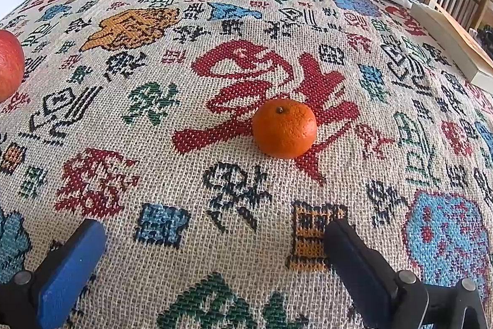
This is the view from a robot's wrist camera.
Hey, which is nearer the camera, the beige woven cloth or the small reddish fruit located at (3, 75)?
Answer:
The beige woven cloth
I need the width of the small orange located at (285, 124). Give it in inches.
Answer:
1.3 inches
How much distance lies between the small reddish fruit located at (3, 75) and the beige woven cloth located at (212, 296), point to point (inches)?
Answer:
8.5 inches
